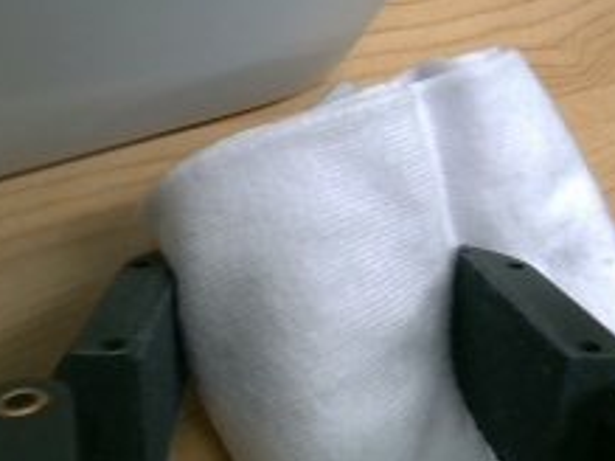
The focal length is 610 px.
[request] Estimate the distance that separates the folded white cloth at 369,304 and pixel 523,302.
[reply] 2.3 centimetres
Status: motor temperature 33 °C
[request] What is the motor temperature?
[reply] 33 °C
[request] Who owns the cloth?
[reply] The photo can't show who owns it.
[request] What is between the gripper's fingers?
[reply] A folded white cloth is between the gripper's fingers.
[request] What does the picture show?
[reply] A folded white cloth sits between dark gripper fingers over a wood-grain surface, with a smooth grey object at the upper left.
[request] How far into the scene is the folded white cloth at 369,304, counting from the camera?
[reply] 9.9 centimetres
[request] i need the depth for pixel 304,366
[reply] 9.3 centimetres
